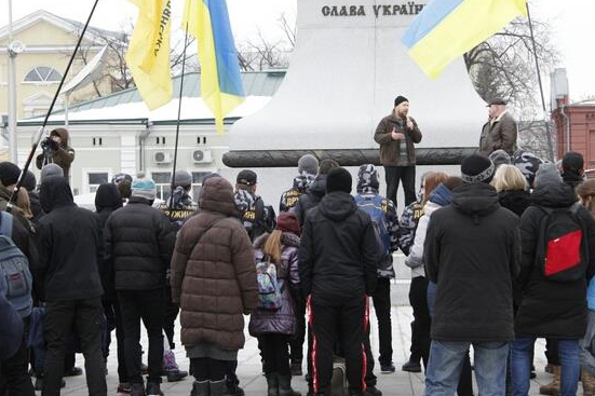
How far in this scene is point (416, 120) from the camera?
1721 cm

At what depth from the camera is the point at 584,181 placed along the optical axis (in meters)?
9.43

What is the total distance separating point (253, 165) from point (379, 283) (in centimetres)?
662

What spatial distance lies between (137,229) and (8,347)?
15.6ft

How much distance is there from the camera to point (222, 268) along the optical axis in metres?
9.65

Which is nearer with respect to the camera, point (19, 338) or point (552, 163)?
point (19, 338)

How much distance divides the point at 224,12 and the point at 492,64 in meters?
39.6

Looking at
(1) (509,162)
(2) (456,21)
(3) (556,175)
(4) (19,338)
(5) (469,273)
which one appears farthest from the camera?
(2) (456,21)

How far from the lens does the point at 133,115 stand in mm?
52076

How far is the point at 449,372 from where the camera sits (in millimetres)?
7392

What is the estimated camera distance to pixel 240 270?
9.65 m

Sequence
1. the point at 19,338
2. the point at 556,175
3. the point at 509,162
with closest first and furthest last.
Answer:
the point at 19,338
the point at 556,175
the point at 509,162

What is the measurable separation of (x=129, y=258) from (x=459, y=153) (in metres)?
7.59

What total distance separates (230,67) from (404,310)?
3.85 metres

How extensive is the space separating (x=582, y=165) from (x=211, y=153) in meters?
40.5

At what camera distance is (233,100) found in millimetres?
14560

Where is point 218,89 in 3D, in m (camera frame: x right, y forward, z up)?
(-0.83, 13.77, 1.15)

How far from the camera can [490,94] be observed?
52358 millimetres

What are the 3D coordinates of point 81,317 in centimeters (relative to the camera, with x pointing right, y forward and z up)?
(-156, 946, -86)

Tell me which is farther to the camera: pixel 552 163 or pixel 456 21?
pixel 456 21

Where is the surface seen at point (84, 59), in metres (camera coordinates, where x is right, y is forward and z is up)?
(-11.36, 69.76, 7.38)

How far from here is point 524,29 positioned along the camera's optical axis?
5537cm

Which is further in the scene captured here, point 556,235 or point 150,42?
point 150,42
